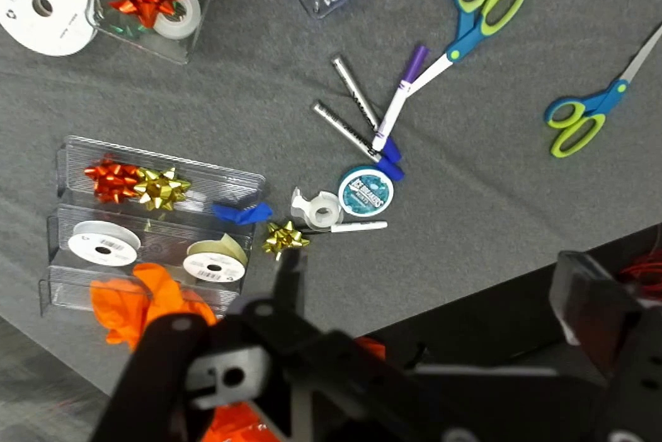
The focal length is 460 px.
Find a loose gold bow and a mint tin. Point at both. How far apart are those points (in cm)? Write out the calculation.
Loose gold bow: pixel (285, 238), depth ≈ 68.2 cm
Mint tin: pixel (366, 191), depth ≈ 65.1 cm
Offset across the image ≈ 13.5 cm
Depth offset = 68.2 − 65.1 = 3.1 cm
Distance = √(offset across the image² + depth offset²) = √(13.5² + 3.1²) = 13.9 cm
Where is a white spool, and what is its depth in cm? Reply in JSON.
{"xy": [215, 266], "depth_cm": 62.7}
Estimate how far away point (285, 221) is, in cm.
68.6
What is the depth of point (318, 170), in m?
0.644
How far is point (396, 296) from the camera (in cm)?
80.3
